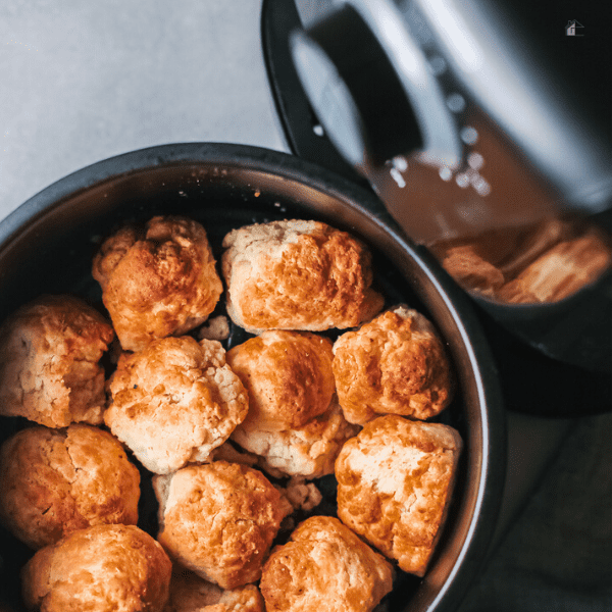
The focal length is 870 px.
* **the golden brown biscuit at pixel (297, 277) major axis length:** 2.2 in
